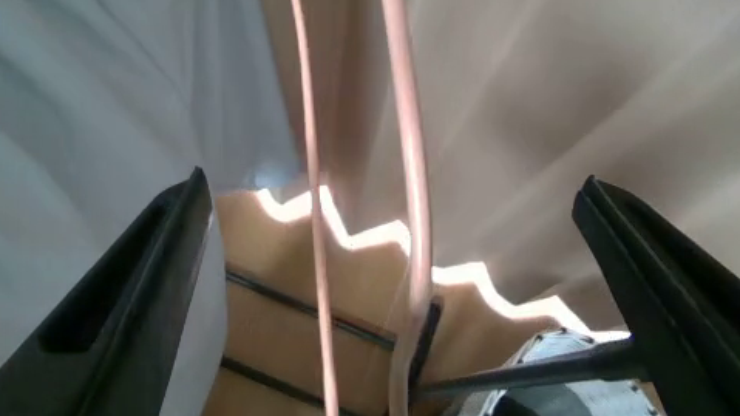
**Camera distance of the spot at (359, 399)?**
Somewhere near 995 mm.

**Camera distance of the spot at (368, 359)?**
Somewhere near 1018 mm.

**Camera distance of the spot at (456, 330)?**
Somewhere near 1035 mm.

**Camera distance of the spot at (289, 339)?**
Somewhere near 959 mm.

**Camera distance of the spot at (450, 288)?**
Somewhere near 1057 mm.

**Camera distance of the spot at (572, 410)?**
Somewhere near 698 mm.

